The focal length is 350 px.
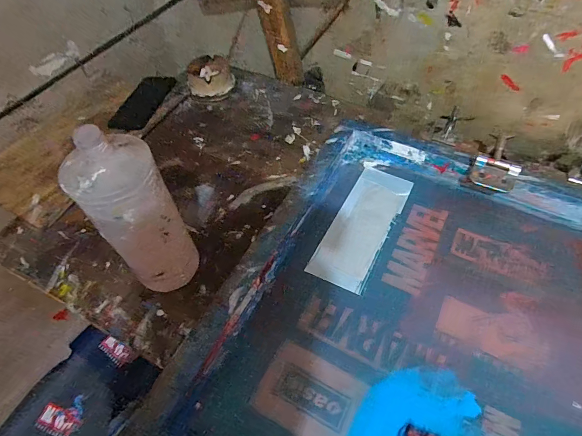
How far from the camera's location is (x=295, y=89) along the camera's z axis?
0.74 m

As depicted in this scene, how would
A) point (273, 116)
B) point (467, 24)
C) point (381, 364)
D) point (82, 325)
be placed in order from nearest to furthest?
point (381, 364), point (82, 325), point (467, 24), point (273, 116)

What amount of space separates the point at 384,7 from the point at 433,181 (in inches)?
11.82

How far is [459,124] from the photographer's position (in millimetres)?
657

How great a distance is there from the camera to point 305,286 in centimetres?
45.7

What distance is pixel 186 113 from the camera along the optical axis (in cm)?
68.4

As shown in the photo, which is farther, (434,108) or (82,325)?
(434,108)

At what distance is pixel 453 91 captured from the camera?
63.2 centimetres

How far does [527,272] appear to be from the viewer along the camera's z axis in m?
0.47

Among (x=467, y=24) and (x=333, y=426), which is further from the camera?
(x=467, y=24)

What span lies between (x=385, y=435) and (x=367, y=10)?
62.6 cm

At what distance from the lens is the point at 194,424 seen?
1.160ft

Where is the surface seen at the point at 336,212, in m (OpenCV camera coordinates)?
(0.069, -0.009, 0.534)

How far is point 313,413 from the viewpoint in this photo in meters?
0.37

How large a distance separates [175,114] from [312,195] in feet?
1.14

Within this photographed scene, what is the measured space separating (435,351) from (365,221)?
197 millimetres

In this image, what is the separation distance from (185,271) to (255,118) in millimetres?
345

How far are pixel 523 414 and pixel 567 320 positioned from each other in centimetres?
13.9

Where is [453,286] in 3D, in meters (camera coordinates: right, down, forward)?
(0.209, 0.088, 0.457)

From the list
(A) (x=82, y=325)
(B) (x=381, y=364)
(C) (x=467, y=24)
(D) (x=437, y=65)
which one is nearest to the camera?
(B) (x=381, y=364)

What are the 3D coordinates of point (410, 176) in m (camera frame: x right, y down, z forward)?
(0.195, -0.068, 0.581)

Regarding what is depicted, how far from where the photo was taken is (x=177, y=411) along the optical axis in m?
0.36

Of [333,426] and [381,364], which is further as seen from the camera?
[381,364]
